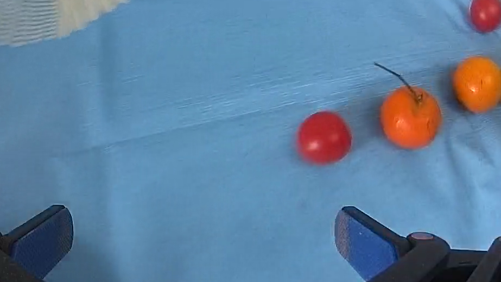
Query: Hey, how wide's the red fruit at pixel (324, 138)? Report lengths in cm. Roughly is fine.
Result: About 3 cm.
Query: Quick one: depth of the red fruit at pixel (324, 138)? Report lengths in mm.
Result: That's 214 mm.
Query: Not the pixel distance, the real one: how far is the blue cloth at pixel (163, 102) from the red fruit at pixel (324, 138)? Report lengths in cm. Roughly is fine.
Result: Straight line: 11 cm.
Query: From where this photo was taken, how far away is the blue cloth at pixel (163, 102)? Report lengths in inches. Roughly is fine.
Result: The blue cloth at pixel (163, 102) sits about 10 in away.
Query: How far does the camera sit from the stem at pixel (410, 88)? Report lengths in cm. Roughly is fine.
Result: Depth: 22 cm.
